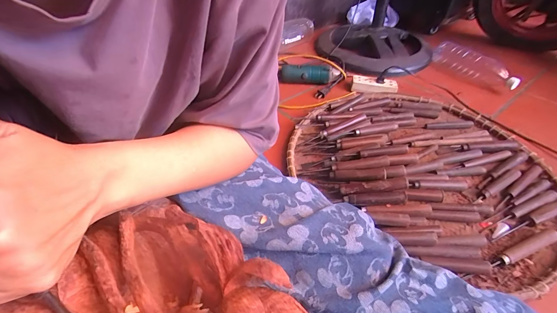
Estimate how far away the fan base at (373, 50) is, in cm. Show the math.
Opposite edges: (314, 47), (432, 54)
Real span ≈ 39.6 cm
Span in pixels = √((432 − 314)² + (54 − 47)²) = 118 px
Focal length ≈ 290 px
Depth = focal length × real span / span in pixels = 290 × 39.6 / 118 = 97.3 cm
